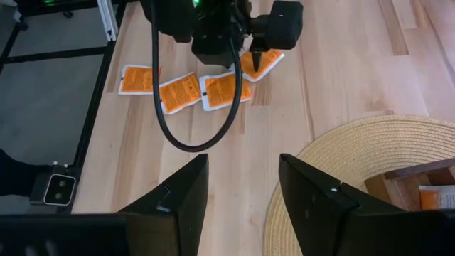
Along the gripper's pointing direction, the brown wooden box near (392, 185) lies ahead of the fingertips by 0.12 m.
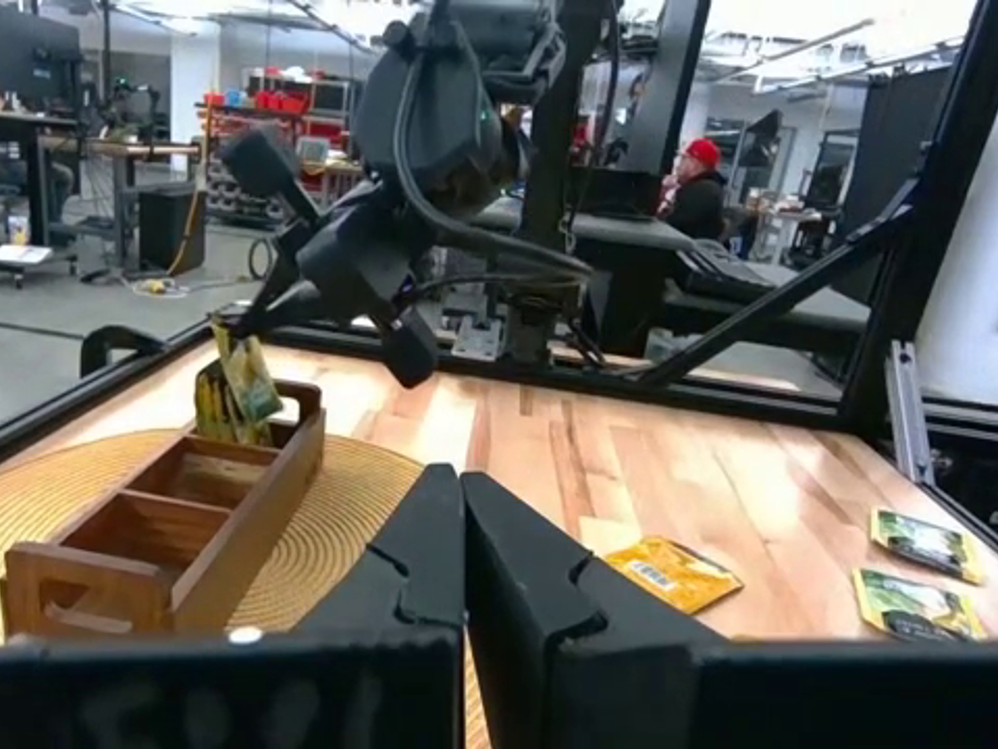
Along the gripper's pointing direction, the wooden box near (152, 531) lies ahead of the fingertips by 0.21 m.
